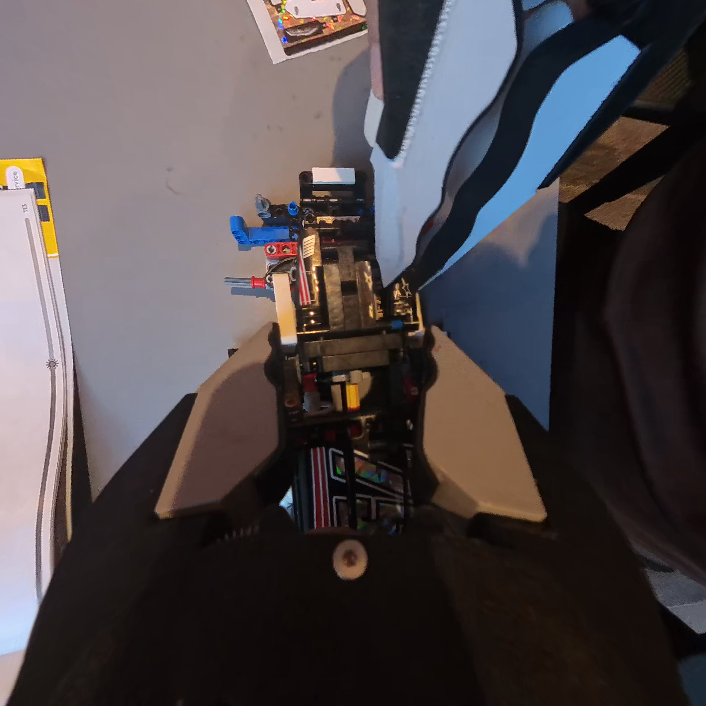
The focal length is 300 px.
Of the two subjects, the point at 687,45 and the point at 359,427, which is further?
the point at 687,45

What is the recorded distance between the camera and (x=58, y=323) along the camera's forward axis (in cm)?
17.1

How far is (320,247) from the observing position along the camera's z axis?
14.7 cm

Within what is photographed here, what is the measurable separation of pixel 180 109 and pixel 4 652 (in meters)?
0.303

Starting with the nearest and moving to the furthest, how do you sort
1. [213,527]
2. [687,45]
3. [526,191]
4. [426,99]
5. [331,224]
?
[213,527]
[426,99]
[526,191]
[331,224]
[687,45]

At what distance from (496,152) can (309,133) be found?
0.435 feet

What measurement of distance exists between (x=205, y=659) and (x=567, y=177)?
1.340m

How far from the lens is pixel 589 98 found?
0.305ft

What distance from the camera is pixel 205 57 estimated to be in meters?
0.181

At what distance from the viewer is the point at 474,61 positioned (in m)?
0.078

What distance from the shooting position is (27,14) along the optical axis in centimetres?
16.6

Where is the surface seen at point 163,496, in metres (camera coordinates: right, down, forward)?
(-0.040, 0.030, 0.063)

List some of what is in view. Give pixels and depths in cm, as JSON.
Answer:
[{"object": "sticker-covered lego car", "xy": [345, 302], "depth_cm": 14.6}]

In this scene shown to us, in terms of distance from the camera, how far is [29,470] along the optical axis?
15.5 centimetres

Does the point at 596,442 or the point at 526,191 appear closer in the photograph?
the point at 526,191

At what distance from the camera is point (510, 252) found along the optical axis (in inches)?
8.46

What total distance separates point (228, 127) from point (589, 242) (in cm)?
37.0

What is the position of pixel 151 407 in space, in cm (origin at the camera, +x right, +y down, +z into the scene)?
(-12.3, 3.3, 18.0)
